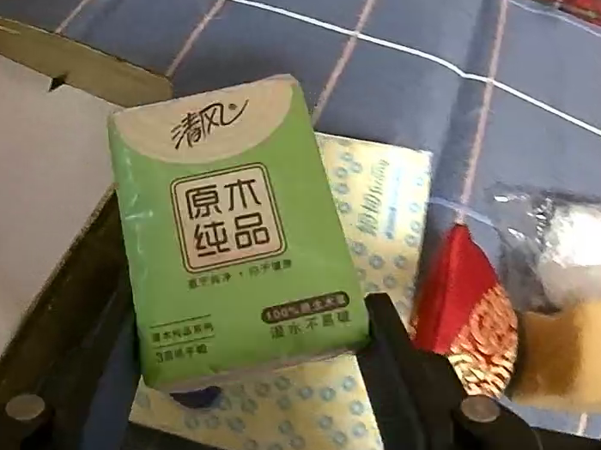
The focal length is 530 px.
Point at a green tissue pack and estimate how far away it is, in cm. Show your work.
Position in the image: (239, 261)
Edge pixels: (127, 256), (335, 210)
Size in pixels = √((335 − 127)² + (256 − 210)²) = 213 px
True size ≈ 4.6 cm
Distance from the camera = focal length × true size / size in pixels = 530 × 4.6 / 213 = 11.4 cm
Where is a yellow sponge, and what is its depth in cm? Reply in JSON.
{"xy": [597, 355], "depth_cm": 15.2}
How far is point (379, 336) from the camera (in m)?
0.099
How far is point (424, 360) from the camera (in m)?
0.090
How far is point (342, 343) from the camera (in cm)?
10.3
